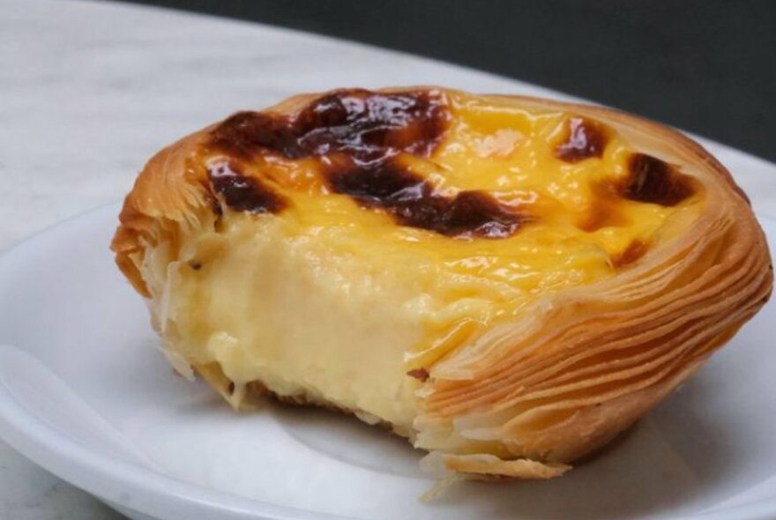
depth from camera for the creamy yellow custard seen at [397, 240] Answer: About 26.5 centimeters.
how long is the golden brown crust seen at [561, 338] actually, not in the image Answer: About 6.7 centimeters.
